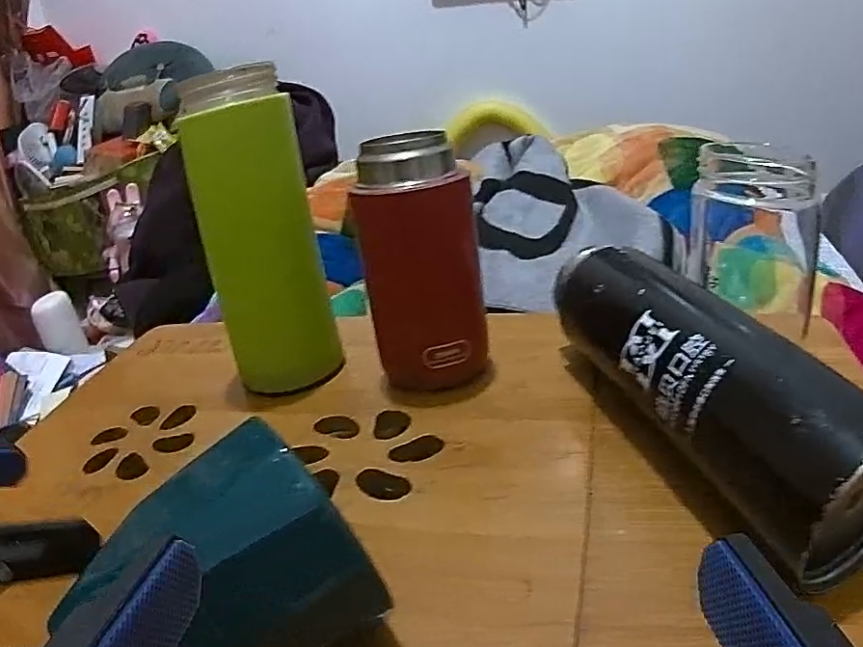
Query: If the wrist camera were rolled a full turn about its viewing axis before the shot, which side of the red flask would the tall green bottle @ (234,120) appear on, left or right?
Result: left
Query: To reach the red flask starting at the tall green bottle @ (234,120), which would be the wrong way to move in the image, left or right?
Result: left
